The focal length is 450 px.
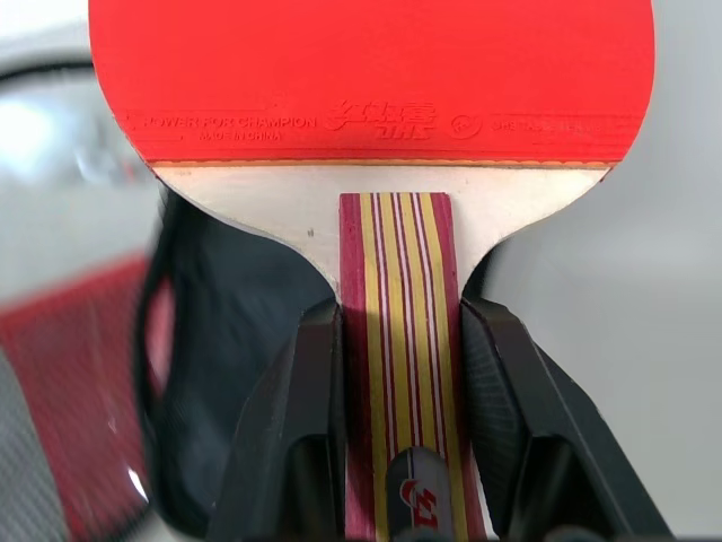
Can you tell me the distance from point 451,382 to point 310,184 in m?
0.053

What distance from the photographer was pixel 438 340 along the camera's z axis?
8.4 cm

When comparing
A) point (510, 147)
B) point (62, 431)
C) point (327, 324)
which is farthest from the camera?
point (62, 431)

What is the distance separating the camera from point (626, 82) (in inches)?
4.16

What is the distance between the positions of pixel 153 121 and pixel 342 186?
4.6 cm

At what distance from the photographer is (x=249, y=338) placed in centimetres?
19.0

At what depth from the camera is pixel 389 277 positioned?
3.45 inches

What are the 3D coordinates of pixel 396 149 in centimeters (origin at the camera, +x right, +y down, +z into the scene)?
(1.0, -2.8, 10.4)

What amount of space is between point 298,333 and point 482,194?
0.056 meters

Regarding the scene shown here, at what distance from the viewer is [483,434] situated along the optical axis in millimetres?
73

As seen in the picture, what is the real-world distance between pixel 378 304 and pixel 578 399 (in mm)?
37

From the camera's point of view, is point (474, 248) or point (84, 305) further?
point (84, 305)

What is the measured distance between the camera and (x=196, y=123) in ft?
0.333

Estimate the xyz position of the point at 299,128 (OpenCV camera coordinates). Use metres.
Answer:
(-0.013, -0.033, 0.103)

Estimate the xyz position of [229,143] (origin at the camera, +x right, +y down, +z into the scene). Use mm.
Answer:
(-29, -29, 102)

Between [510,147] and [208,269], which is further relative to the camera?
[208,269]

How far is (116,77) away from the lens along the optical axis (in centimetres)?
10.1

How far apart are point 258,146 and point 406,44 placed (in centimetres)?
4.2

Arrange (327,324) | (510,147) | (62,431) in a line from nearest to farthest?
(327,324)
(510,147)
(62,431)

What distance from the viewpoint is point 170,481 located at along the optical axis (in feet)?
0.573

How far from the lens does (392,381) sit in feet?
0.267

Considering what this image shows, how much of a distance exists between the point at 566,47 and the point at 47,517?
0.249 m

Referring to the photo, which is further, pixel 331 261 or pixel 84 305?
pixel 84 305
